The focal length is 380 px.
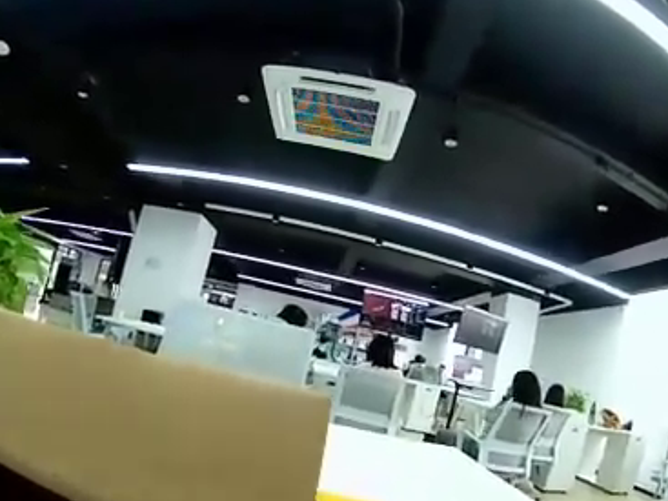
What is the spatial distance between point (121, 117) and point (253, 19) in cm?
182.2

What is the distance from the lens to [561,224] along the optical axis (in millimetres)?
3597

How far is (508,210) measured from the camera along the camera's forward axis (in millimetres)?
3636

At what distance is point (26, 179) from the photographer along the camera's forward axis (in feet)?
13.263

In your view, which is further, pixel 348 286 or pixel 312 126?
pixel 348 286

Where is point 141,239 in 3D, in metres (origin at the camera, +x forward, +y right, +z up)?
(4.388, -2.389, 0.207)

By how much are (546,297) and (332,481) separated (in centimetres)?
531.5

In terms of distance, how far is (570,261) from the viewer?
14.207 feet

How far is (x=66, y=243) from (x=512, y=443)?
550.5cm

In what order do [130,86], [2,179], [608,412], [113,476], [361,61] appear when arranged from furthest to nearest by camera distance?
1. [2,179]
2. [608,412]
3. [130,86]
4. [361,61]
5. [113,476]

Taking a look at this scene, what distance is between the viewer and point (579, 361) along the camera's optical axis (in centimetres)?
444.4

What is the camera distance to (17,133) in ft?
10.350

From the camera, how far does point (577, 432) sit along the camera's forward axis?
3107 mm

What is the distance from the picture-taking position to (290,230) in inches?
181.66

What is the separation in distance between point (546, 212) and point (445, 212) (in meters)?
1.101

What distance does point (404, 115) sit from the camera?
7.931 ft

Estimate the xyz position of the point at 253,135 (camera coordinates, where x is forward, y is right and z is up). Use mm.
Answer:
(3259, -676, 1036)

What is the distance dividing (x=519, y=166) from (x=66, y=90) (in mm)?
3920

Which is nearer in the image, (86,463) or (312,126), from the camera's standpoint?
(86,463)

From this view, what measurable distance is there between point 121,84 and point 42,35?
0.841 m

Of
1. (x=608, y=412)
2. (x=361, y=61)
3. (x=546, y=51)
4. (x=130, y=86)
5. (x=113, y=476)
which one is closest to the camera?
(x=113, y=476)

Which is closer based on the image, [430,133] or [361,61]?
[361,61]

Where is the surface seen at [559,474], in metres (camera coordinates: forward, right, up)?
(2.983, 2.463, -2.141)
